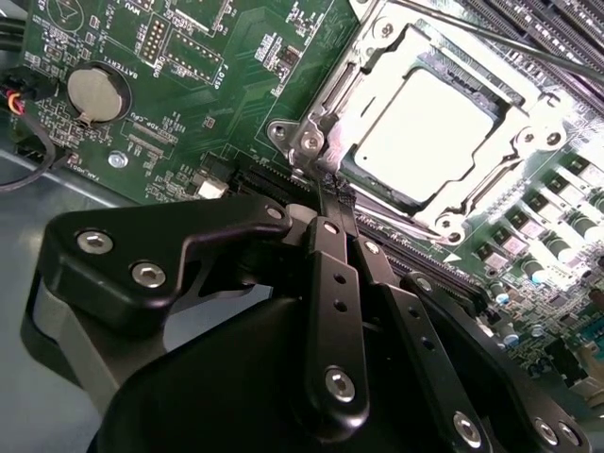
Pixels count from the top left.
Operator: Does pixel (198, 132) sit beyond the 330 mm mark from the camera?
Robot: no
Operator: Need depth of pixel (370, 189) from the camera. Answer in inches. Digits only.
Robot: 6.4
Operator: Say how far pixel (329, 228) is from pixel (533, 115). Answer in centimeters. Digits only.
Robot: 9.2
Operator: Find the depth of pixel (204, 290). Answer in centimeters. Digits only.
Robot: 10.4
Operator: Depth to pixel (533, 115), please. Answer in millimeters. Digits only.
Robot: 140
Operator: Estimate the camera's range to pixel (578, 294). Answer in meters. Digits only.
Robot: 0.191
